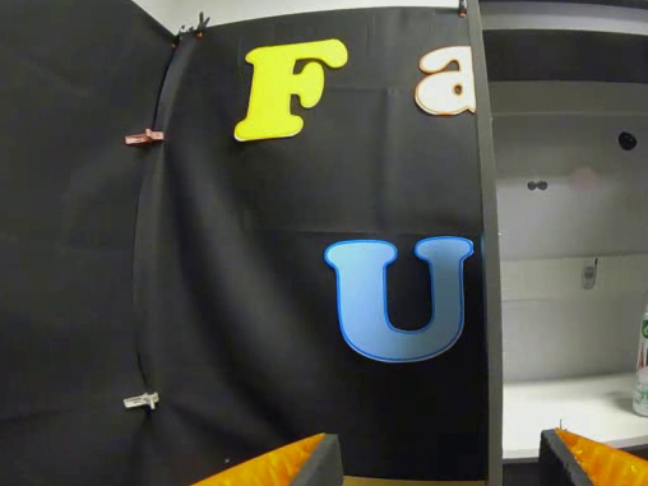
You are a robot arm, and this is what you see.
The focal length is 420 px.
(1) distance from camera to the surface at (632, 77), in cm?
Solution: 50.8 cm
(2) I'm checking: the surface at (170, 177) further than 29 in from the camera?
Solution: yes
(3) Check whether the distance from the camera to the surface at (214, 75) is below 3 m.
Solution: yes
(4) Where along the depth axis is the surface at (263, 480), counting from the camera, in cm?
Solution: 11.1 cm
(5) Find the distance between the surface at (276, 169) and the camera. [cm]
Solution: 92.4 cm
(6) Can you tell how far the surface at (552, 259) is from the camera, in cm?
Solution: 59.3 cm
